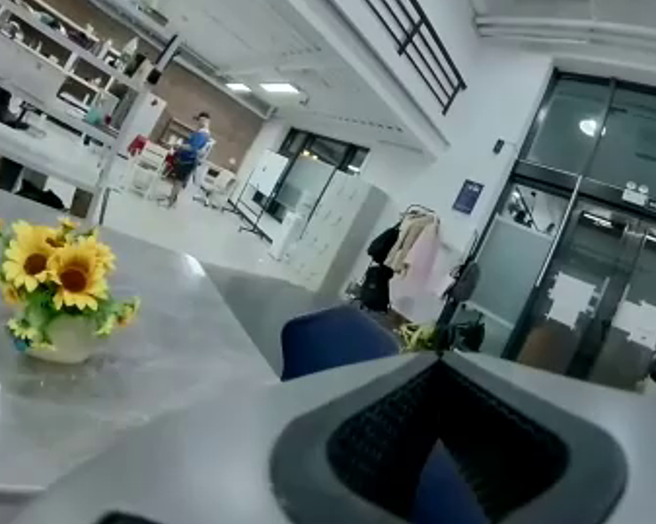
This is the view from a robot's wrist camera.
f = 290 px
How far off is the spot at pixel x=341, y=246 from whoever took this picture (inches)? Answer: 170.1 in.
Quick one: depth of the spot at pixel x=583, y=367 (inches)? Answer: Roughly 94.6 in.
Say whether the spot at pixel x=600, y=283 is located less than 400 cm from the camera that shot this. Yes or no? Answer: Yes
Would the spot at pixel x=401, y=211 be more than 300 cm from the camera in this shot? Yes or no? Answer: Yes
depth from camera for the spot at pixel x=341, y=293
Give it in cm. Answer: It's roughly 455.3 cm from the lens.
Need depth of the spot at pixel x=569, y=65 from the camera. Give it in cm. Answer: 265.0 cm from the camera.
